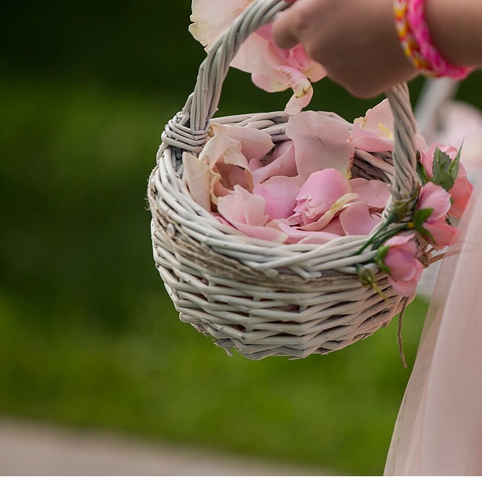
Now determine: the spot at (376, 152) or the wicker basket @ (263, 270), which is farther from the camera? The spot at (376, 152)
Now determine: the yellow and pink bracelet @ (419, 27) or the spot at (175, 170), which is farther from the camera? The spot at (175, 170)
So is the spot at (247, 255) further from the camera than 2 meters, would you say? No
